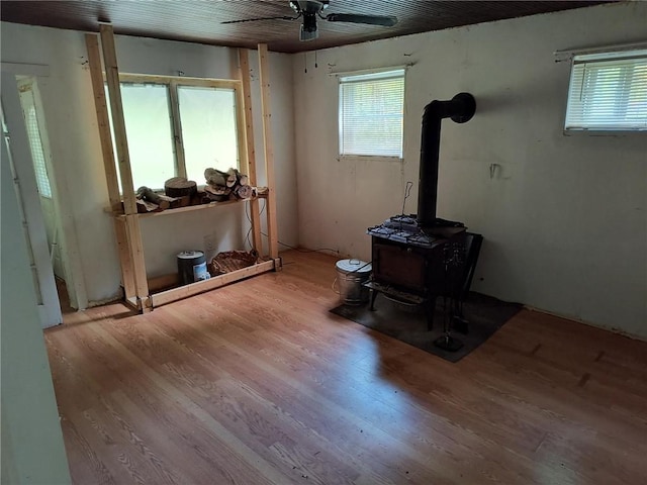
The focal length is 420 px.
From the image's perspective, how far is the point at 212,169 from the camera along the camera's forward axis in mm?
4281

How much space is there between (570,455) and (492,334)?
122 centimetres

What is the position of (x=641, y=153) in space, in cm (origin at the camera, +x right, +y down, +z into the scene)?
(222, -62, 295)

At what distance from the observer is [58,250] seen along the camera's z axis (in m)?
4.25

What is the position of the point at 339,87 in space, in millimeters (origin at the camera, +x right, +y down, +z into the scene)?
(173, -1717, 4684)

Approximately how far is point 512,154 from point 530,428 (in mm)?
2206

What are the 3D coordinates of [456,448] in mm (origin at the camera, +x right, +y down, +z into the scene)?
(677, 1047, 2154)

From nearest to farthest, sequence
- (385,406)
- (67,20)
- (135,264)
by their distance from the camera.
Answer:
(385,406), (67,20), (135,264)

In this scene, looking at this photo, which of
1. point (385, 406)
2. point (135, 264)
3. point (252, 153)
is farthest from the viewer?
point (252, 153)

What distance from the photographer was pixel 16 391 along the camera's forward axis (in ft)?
3.48

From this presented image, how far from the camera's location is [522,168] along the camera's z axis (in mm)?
3510

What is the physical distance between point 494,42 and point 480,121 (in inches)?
24.6

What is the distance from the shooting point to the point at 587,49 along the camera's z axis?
302 cm

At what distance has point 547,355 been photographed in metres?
2.98

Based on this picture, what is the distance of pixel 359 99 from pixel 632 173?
260 cm

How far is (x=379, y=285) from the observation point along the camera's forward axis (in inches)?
142

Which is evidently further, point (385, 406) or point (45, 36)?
point (45, 36)

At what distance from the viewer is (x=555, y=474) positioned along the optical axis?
198cm

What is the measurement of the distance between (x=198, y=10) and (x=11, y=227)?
92.0 inches

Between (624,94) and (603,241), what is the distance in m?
1.06

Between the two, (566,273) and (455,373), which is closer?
(455,373)

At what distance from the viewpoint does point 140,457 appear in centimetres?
212

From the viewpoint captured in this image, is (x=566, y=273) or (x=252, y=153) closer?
(x=566, y=273)
